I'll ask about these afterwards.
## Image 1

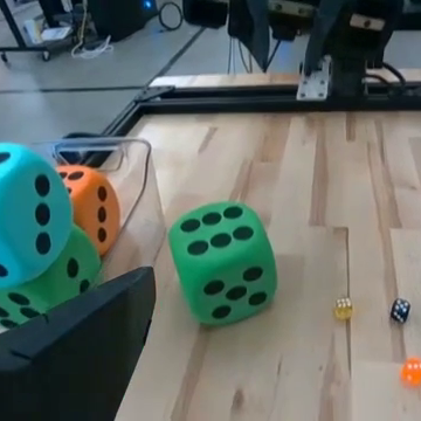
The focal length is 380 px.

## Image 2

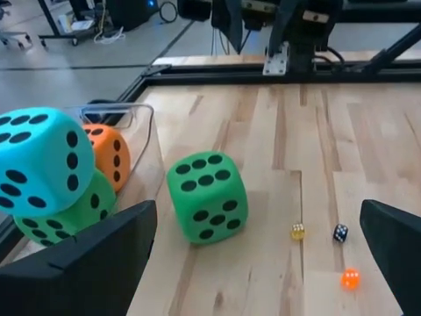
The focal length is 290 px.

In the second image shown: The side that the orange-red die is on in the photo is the left.
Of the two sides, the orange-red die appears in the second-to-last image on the left.
